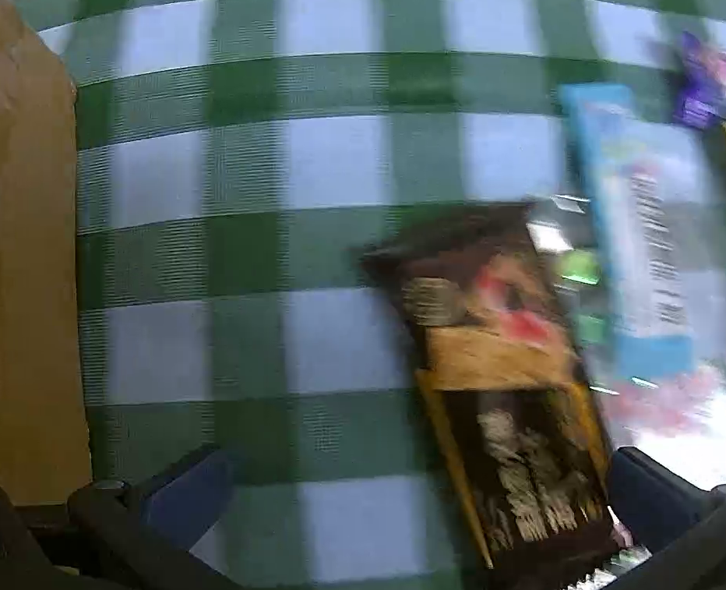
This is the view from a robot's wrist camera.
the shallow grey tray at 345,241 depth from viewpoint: No shallow grey tray visible.
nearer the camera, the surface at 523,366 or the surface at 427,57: The surface at 523,366.
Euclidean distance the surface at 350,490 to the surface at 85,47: 181 millimetres.
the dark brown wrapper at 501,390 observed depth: 150 millimetres.
